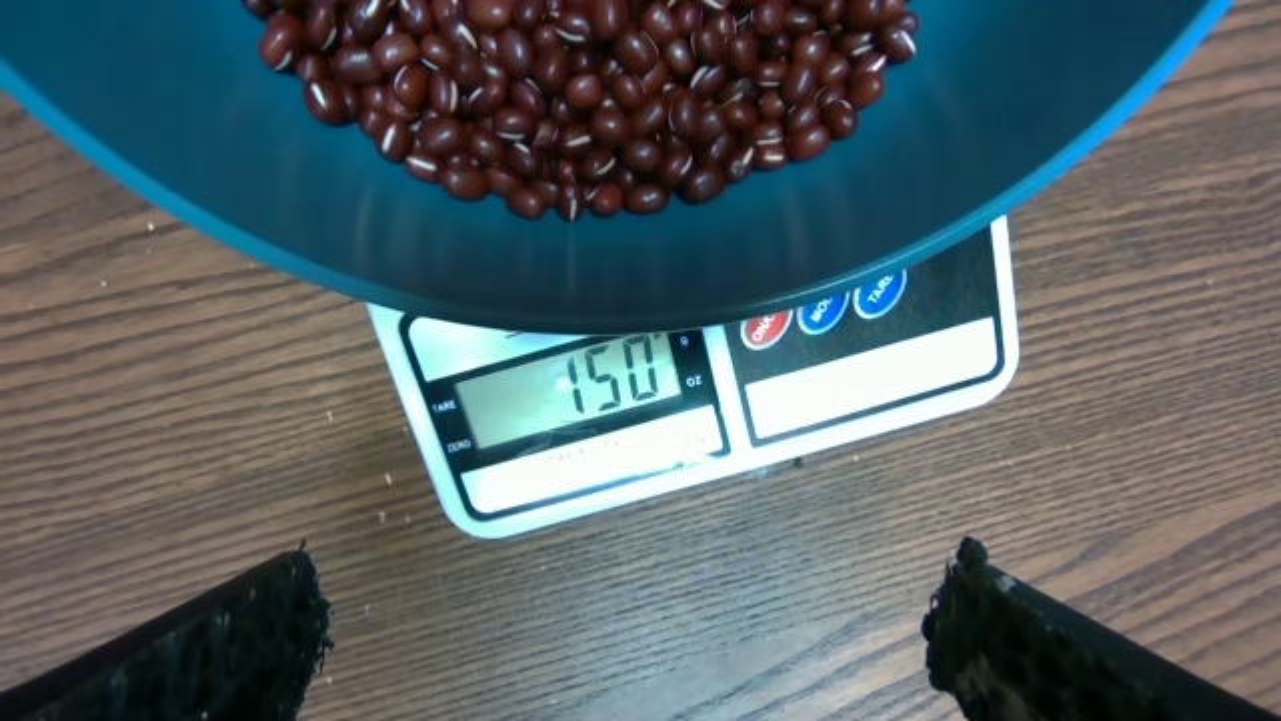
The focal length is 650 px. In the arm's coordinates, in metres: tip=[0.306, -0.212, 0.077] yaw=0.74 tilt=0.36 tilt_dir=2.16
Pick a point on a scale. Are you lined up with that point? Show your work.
Scale: pixel (571, 423)
Going straight down, the gripper lands at: (623, 468)
Offset right in the image ~ -0.013 m
Offset up in the image ~ 0.011 m
Image right, in the arm's axes = (cos(yaw), sin(yaw)) = (cos(0.74), sin(0.74)) = (0.738, 0.674)
Image up, in the arm's axes = (-sin(yaw), cos(yaw)) = (-0.674, 0.738)
Move = offset right * image right + offset up * image up = -0.013 * (0.738, 0.674) + 0.011 * (-0.674, 0.738) = (-0.017, -0.001) m
Target = tip + move = (0.306, -0.212) + (-0.017, -0.001) = (0.289, -0.213) m
Length of the move = sqrt((-0.017)**2 + (-0.001)**2) = 0.017 m
Lined up (within 0.02 m)? 0.017 < 0.02, so yes
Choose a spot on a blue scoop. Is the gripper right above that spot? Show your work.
Blue scoop: pixel (141, 73)
Going straight down, the gripper lands at: (623, 468)
Offset right in the image ~ -0.063 m
Offset up in the image ~ 0.070 m
Image right, in the arm's axes = (cos(yaw), sin(yaw)) = (cos(0.74), sin(0.74)) = (0.738, 0.674)
Image up, in the arm's axes = (-sin(yaw), cos(yaw)) = (-0.674, 0.738)
Move = offset right * image right + offset up * image up = -0.063 * (0.738, 0.674) + 0.070 * (-0.674, 0.738) = (-0.094, 0.009) m
Target = tip + move = (0.306, -0.212) + (-0.094, 0.009) = (0.212, -0.203) m
Length of the move = sqrt((-0.094)**2 + 0.009**2) = 0.094 m
Lined up (within 0.02 m)? 0.094 >= 0.02, so no
